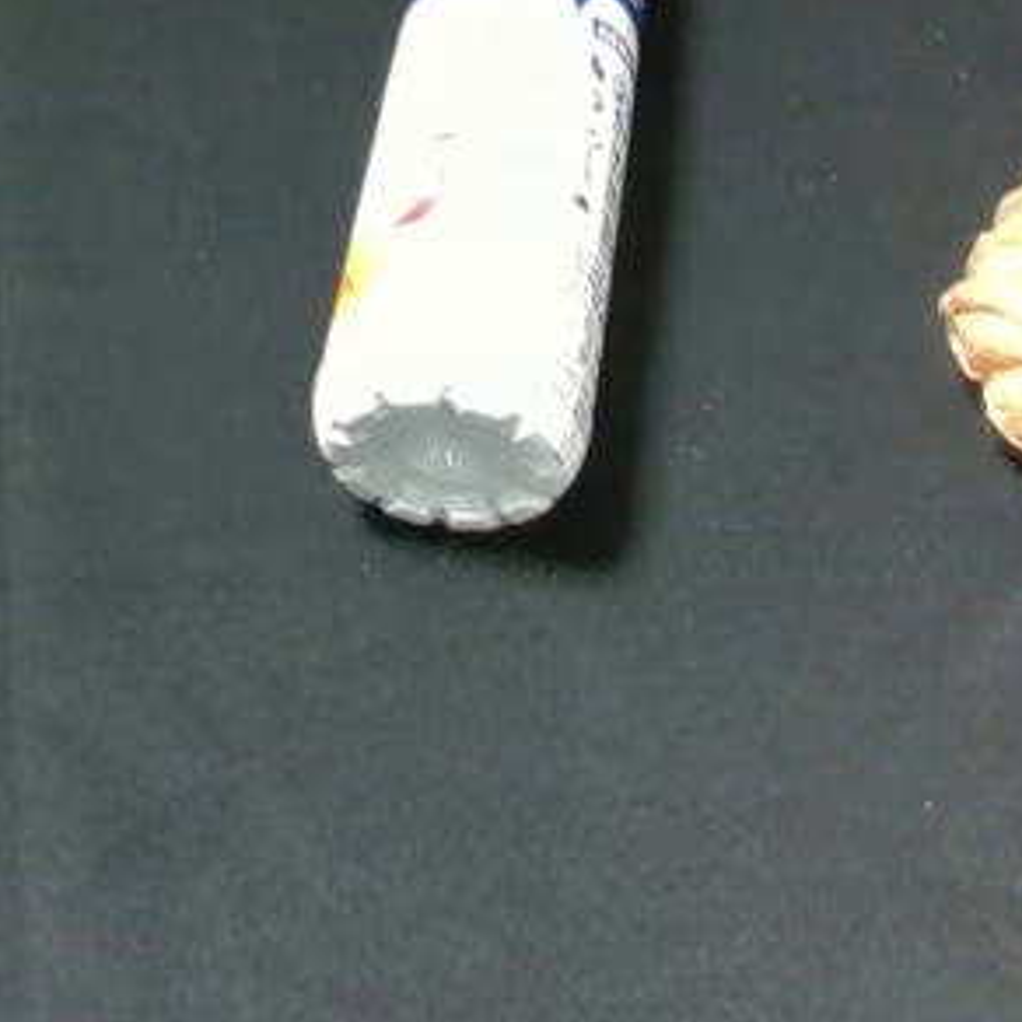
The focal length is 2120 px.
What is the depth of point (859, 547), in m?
0.406
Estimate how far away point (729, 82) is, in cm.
46.9
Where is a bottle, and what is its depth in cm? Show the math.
Position in the image: (491, 155)
Edge pixels: (384, 97), (629, 154)
Size in the image = √((629 - 384)² + (154 - 97)²) = 252 px
Actual size ≈ 4.9 cm
Distance = focal length · actual size / size in the image = 2120 · 4.9 / 252 = 41.2 cm
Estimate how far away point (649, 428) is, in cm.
42.0
